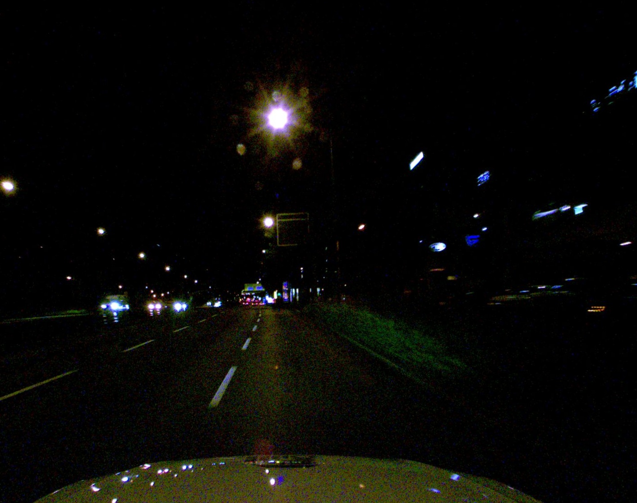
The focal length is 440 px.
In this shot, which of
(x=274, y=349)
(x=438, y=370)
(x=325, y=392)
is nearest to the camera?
(x=325, y=392)

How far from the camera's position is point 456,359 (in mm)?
6664

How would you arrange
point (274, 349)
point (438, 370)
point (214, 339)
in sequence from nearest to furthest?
point (438, 370) < point (274, 349) < point (214, 339)

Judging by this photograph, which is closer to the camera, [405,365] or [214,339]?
[405,365]

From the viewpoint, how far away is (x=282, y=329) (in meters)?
18.2

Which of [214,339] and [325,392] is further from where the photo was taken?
[214,339]

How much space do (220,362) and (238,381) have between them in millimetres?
2144

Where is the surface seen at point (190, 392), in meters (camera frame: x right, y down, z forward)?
(-2.00, 2.17, 6.52)

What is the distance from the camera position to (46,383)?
22.7 ft

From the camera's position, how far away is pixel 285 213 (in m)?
33.1

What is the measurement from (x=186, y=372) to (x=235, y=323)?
47.2 ft

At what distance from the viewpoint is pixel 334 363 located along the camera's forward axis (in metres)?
9.16

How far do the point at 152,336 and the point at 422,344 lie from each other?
34.0ft

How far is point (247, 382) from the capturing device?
7243 mm

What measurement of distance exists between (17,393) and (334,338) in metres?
9.85

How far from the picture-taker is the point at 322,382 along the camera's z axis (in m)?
7.30

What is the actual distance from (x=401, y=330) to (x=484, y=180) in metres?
4.31

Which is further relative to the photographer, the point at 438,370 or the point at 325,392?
the point at 438,370

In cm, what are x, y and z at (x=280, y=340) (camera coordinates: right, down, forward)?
(-122, 284, 1394)

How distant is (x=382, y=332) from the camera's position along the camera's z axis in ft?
35.9

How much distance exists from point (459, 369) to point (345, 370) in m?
2.42

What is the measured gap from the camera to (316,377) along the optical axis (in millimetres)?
7756

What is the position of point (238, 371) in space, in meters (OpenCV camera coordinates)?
(-1.57, 2.32, 8.35)
